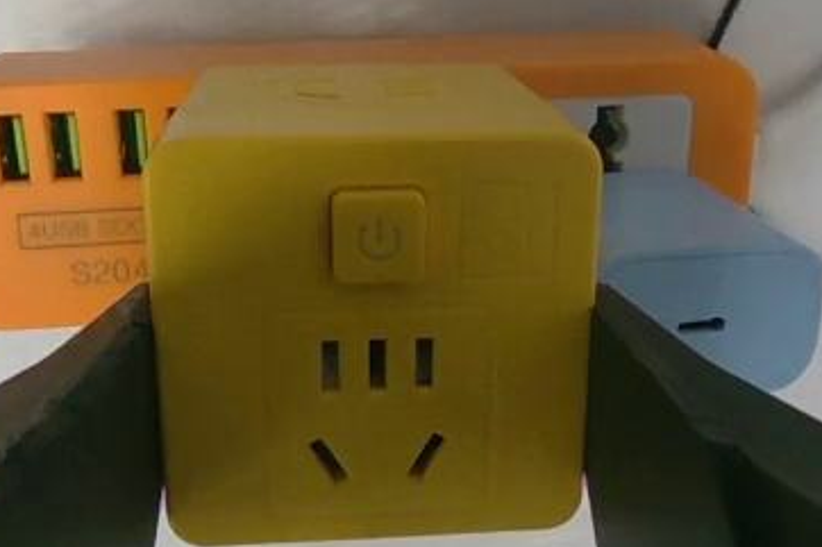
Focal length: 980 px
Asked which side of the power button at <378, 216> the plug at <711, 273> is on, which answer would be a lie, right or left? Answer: left
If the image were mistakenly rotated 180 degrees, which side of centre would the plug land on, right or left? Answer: left
